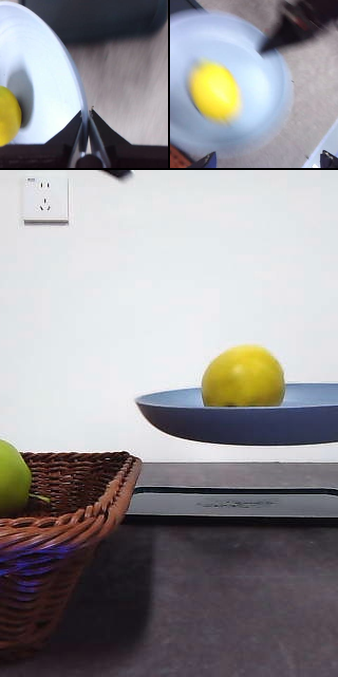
[request] Is the gripper lined up with the plate at 256,90 to within 1 centimetre?
[reply] no
[request] The plate at 256,90: how far in front of the fingers, along the direction the hand points in centimetres? Roughly is fine. Reply in plain English.
[reply] Around 20 centimetres forward.
